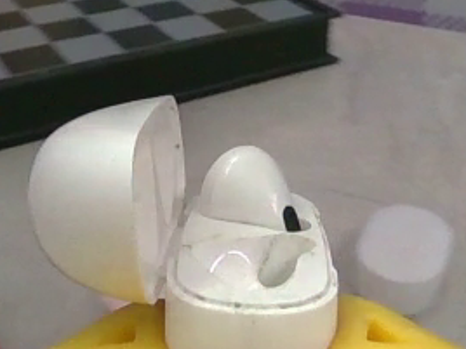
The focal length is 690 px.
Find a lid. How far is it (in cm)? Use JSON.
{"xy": [106, 188], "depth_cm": 7.1}
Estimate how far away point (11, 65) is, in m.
0.45
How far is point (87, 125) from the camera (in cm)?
7.8
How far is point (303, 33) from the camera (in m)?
0.54
